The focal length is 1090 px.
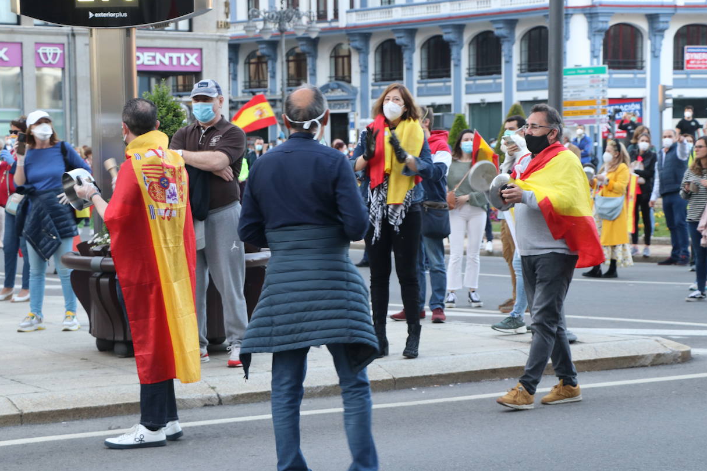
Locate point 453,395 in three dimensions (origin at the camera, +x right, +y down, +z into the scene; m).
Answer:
(0.69, 1.10, 7.52)

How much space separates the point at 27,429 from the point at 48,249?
3.43m

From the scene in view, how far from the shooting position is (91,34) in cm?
914

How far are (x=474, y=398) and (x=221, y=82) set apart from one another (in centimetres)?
3080

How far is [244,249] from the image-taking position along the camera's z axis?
8386 millimetres

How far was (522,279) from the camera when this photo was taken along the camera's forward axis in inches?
376

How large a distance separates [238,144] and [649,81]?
4388 centimetres

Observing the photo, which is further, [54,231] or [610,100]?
[610,100]

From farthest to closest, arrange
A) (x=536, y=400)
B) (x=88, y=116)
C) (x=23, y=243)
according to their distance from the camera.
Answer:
(x=88, y=116) > (x=23, y=243) > (x=536, y=400)

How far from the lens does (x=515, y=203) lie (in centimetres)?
676

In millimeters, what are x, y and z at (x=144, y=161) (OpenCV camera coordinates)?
(-1138, -401, 5974)

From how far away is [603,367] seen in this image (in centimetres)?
852

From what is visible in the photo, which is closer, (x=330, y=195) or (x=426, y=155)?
(x=330, y=195)

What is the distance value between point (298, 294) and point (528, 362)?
2.55 metres

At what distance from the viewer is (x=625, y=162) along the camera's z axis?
50.1 ft

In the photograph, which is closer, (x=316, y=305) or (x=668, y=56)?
(x=316, y=305)

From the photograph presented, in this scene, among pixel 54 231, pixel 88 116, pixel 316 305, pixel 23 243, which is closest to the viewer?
pixel 316 305

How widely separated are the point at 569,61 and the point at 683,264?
1342 inches

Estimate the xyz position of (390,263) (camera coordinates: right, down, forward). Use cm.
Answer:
(29, 21, 839)

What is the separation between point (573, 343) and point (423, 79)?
4663cm

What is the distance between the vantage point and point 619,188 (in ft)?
48.6

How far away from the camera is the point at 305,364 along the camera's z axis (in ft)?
16.3

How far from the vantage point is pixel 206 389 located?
7.30 metres
